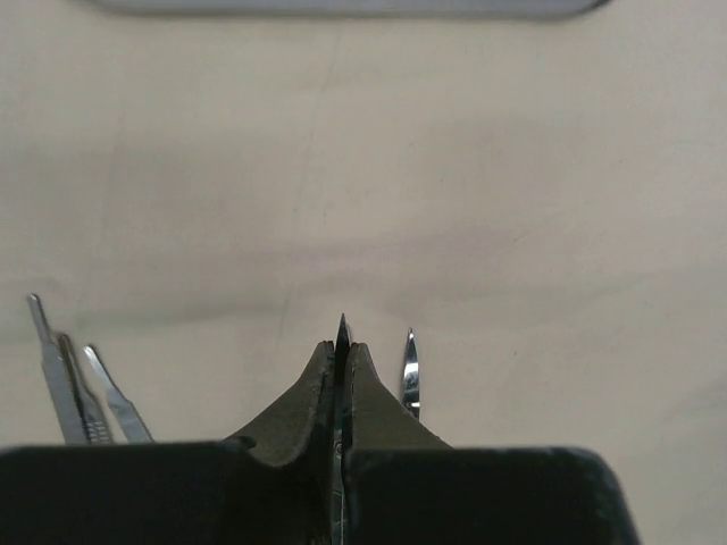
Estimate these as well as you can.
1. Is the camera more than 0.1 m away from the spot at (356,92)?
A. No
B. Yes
B. Yes
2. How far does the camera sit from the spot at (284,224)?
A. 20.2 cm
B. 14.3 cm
A. 20.2 cm
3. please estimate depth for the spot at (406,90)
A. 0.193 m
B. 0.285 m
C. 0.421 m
A. 0.193 m
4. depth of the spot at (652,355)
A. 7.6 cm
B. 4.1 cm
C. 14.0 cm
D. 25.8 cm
D. 25.8 cm
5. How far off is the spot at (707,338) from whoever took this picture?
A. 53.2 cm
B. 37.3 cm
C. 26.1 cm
C. 26.1 cm
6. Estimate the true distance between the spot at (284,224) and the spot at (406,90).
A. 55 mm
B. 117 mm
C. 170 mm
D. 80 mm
D. 80 mm
